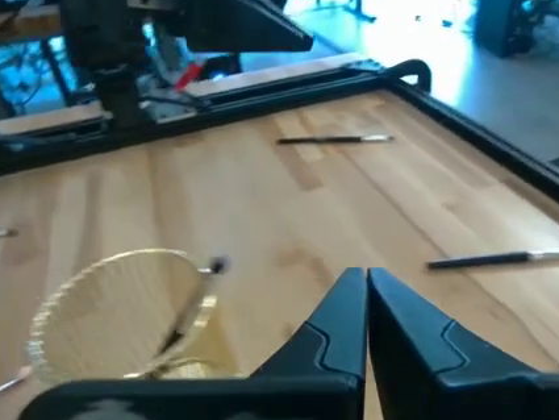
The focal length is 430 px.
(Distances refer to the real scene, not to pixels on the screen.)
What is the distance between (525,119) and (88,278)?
2.494 meters

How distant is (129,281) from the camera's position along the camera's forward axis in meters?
0.237

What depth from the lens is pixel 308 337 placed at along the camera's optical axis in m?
0.069

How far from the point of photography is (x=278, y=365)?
6.1 cm

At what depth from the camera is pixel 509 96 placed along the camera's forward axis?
7.999 ft

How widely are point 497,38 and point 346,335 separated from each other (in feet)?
11.589

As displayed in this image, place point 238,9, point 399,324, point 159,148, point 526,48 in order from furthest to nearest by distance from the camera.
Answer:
point 526,48 → point 159,148 → point 238,9 → point 399,324

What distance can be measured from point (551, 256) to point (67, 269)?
406 millimetres

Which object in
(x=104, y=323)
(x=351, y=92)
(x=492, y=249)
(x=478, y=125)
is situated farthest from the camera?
(x=351, y=92)

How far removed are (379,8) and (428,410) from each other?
15.010ft

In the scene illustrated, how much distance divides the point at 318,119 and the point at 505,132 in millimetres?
1919

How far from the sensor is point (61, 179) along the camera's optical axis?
1.707 feet

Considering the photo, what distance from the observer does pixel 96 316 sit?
0.759 ft

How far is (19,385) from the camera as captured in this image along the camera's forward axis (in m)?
0.300

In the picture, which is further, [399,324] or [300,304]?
[300,304]

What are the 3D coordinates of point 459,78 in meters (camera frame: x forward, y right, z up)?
(2.736, 1.203, 0.880)

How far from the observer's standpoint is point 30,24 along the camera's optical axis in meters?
1.325

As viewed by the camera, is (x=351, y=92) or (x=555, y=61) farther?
(x=555, y=61)

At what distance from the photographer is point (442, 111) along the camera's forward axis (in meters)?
0.521

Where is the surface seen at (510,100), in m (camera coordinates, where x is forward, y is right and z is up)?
(2.388, 1.371, 0.650)

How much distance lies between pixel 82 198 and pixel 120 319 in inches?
11.09

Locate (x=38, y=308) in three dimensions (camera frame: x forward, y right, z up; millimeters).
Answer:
(356, -186, -77)

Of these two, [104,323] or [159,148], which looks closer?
[104,323]
